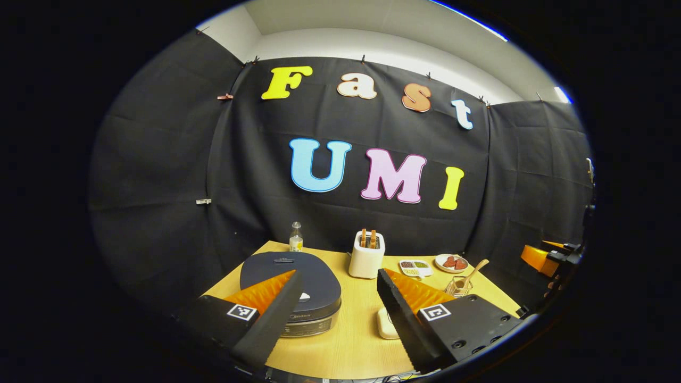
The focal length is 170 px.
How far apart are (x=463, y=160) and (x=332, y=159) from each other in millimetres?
854

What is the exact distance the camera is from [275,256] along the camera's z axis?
0.420 meters

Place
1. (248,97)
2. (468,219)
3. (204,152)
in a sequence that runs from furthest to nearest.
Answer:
(468,219) → (248,97) → (204,152)

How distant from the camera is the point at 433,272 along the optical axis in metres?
0.649

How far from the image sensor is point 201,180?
724 mm

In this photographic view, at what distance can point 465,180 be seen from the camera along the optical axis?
2.971ft

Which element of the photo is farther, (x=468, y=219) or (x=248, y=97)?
(x=468, y=219)

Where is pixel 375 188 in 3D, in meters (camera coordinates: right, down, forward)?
(0.182, -0.043, 0.904)

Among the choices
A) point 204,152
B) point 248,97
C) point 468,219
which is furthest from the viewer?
point 468,219

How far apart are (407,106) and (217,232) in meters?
1.452

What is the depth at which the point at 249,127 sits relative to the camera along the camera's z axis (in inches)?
32.16

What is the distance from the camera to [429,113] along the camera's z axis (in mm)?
875

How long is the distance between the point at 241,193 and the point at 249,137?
0.373 meters

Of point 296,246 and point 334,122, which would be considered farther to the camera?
point 334,122

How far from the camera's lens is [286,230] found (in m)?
0.891

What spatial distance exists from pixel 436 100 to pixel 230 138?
53.47 inches

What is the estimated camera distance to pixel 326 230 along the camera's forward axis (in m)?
0.908

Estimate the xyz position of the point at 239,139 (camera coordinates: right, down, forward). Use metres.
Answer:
(-0.601, -0.372, 0.815)

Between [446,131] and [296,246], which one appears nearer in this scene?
[296,246]

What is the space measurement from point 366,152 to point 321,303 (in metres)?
0.818

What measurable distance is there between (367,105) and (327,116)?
248mm

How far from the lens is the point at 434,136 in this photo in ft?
2.892

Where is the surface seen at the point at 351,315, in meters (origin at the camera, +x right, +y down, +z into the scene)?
(0.030, 0.421, 0.399)
